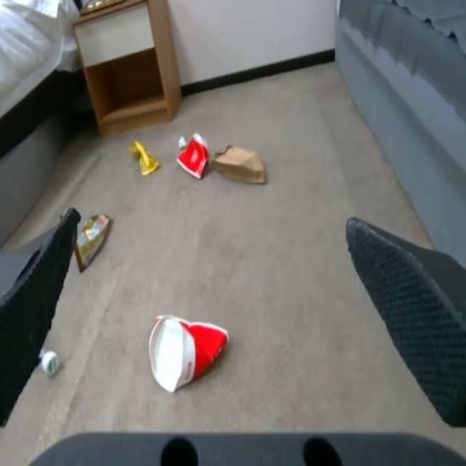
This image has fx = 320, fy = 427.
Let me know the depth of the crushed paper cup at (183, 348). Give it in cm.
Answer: around 52.7 cm
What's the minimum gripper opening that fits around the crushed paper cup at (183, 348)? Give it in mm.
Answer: around 116 mm
